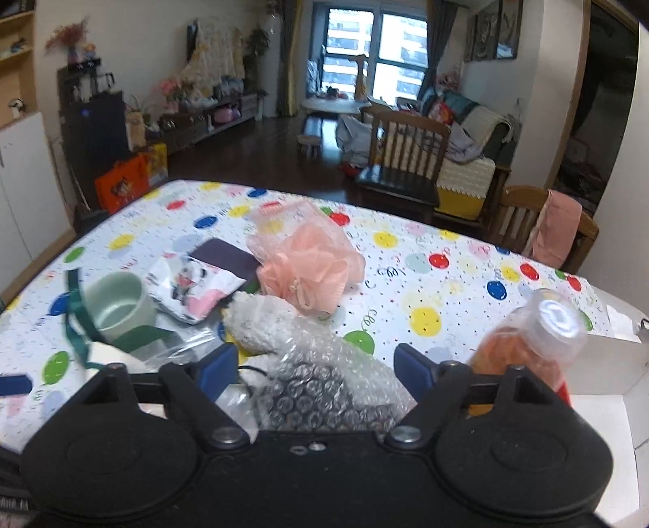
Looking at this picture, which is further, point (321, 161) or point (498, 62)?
point (321, 161)

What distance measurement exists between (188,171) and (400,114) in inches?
77.34

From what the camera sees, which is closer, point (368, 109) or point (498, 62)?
point (498, 62)

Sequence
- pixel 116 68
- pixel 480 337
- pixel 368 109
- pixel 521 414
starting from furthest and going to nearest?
pixel 368 109
pixel 116 68
pixel 480 337
pixel 521 414

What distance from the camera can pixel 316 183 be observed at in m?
2.401

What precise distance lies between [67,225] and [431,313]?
2355 mm

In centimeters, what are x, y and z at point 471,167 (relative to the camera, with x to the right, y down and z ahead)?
(89.8, -65.0, 153.6)

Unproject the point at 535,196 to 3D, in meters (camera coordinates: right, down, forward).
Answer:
(0.693, -0.260, 0.766)

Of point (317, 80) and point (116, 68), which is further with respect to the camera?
point (317, 80)

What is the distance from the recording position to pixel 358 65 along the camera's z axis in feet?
12.004

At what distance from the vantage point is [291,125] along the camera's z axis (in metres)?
3.832

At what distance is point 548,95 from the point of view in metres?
1.186

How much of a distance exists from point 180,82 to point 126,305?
329.4cm

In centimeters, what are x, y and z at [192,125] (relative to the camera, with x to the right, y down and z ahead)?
(-132.0, -159.2, 268.5)

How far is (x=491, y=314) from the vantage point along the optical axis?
14.83 inches

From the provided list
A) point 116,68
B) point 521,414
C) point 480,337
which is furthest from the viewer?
point 116,68

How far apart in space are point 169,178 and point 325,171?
1.416 meters

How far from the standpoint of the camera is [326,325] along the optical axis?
348 mm

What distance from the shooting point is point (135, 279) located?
309mm

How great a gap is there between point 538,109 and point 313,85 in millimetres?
3744

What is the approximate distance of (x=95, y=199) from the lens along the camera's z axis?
69.54 inches

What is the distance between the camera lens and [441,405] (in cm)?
6.7

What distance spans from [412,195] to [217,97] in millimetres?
2997
